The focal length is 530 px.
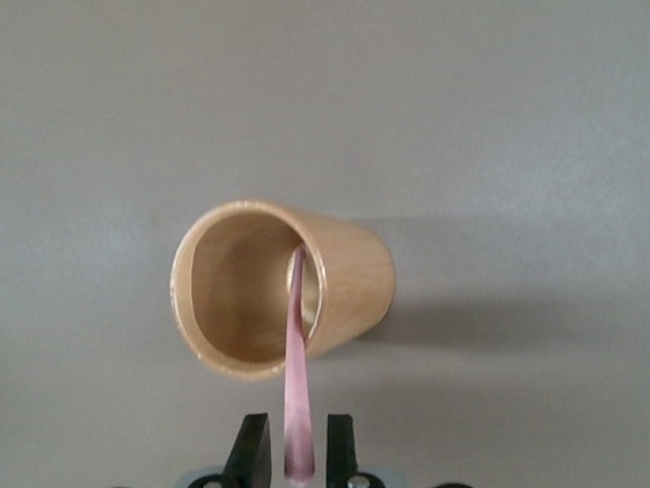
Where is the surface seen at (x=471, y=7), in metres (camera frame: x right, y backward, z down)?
(0.092, -0.328, -0.148)

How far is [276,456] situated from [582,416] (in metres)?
0.205

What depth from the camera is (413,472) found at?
339 mm

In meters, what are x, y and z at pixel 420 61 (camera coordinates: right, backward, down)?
(0.062, -0.339, -0.118)

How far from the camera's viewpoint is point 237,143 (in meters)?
0.384

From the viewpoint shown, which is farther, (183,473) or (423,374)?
(183,473)

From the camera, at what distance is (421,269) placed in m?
0.338

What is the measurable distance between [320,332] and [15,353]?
0.352 meters

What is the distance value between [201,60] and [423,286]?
0.234 meters

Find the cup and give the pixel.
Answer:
(282, 279)

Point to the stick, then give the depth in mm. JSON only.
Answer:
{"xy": [298, 385], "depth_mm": 173}

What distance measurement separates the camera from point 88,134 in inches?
16.96

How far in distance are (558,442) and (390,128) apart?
22.1 centimetres

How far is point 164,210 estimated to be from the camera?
1.329 feet

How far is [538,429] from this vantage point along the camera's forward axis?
31.3 centimetres

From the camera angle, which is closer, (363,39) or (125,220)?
(363,39)

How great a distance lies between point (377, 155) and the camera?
0.348m

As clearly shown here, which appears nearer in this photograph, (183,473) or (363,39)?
(363,39)

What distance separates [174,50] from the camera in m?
0.403
